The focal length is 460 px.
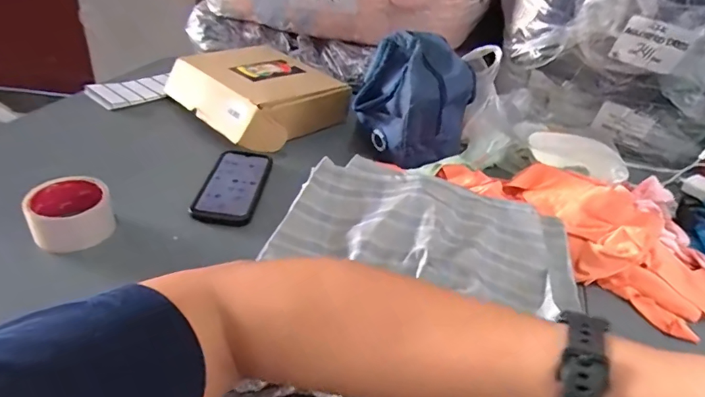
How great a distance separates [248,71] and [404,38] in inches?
11.17

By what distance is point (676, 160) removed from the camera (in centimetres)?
91.5

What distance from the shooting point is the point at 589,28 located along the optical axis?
2.588 feet

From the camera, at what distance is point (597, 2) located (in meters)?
0.754

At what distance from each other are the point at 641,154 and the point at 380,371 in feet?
3.071

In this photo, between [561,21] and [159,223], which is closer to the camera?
[159,223]

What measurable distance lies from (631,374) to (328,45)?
96.1cm

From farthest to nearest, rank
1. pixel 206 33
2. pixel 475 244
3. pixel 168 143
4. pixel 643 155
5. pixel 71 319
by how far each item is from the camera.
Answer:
pixel 206 33 > pixel 643 155 > pixel 168 143 > pixel 475 244 > pixel 71 319

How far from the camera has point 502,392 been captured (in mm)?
217

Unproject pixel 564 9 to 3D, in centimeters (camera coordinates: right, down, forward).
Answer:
(36.9, -32.9, 79.7)

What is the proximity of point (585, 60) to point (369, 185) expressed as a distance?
0.498m

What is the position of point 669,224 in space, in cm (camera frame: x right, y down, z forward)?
(46.7, 3.8, 67.7)

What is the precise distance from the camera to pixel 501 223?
0.594 m

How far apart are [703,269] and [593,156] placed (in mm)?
258

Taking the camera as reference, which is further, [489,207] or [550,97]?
[550,97]

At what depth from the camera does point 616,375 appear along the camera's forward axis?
7.74 inches

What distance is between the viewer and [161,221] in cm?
65.2

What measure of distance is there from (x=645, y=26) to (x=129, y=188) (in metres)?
0.848

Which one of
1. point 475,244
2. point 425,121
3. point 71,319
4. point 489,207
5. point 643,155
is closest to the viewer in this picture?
point 71,319

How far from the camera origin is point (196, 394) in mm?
245

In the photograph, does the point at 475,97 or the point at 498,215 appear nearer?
the point at 498,215

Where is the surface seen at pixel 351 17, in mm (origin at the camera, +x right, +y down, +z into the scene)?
(-2, -383, 972)

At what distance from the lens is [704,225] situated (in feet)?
2.275
